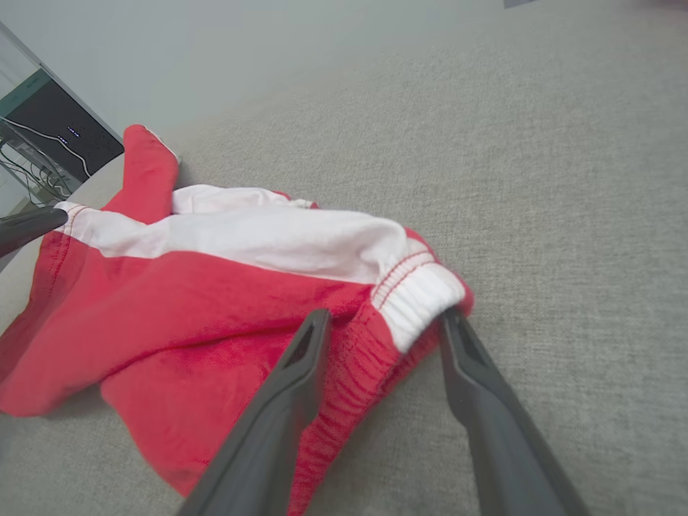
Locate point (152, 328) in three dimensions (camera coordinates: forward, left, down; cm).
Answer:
(14.0, 7.3, 2.7)

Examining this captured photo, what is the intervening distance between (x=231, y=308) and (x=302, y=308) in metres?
0.03

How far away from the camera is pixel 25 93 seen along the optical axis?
139.1 cm

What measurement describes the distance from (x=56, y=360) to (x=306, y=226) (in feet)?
0.49

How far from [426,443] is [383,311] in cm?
4.3

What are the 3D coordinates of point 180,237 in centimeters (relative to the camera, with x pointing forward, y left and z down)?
(16.2, 7.1, -0.8)

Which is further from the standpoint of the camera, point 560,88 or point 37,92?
point 37,92

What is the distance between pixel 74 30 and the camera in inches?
30.99

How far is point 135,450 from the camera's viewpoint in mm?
158

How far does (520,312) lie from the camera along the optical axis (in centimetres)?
10.7

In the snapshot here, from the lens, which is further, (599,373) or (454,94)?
(454,94)

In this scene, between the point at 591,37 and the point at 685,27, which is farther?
the point at 591,37

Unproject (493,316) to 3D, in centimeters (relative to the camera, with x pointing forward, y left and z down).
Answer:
(11.0, -4.9, 1.9)

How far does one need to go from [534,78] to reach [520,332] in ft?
0.47

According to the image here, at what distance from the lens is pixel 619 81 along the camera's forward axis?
0.15m

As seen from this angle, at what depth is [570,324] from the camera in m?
0.10

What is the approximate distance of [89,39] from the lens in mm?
796

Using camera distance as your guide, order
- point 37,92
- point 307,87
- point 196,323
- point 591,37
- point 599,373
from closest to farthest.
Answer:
point 599,373 < point 196,323 < point 591,37 < point 307,87 < point 37,92

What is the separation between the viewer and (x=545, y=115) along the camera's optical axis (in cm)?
15.5

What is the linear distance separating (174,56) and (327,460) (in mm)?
875

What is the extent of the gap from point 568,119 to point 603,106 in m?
0.01

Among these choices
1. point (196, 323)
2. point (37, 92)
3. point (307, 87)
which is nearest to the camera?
point (196, 323)

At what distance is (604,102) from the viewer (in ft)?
0.47
